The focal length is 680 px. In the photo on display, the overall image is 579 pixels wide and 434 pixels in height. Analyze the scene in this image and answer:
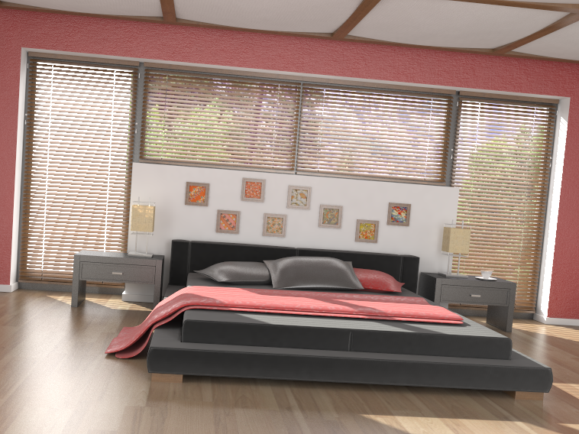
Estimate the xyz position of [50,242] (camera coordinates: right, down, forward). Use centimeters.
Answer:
(-216, 23, 603)

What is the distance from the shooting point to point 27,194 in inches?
234

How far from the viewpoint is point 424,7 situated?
472 cm

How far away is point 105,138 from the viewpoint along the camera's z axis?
5999 millimetres

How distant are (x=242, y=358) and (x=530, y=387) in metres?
1.58

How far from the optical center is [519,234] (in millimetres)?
6577

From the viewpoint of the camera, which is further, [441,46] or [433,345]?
[441,46]

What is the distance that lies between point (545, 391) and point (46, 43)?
4672mm

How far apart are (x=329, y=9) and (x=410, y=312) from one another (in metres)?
2.22

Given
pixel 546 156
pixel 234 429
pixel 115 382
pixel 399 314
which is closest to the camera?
pixel 234 429

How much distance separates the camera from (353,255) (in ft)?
19.3

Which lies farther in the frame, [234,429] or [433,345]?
[433,345]

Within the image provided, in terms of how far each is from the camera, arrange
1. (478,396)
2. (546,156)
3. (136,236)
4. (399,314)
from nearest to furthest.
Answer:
(478,396) < (399,314) < (136,236) < (546,156)

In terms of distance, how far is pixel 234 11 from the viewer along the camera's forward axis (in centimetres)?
499

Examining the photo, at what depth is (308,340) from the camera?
3691 millimetres

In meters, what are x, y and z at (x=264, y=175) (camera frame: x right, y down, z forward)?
(-0.22, -0.36, 5.93)

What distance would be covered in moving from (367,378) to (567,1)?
2.77m

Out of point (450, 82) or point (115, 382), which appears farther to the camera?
point (450, 82)

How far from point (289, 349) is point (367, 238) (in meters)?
2.59

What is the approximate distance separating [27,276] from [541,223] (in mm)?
4842

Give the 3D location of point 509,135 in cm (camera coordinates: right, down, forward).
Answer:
(208, -77, 657)

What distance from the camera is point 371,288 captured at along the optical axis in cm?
531

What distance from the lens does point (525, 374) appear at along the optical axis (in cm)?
370
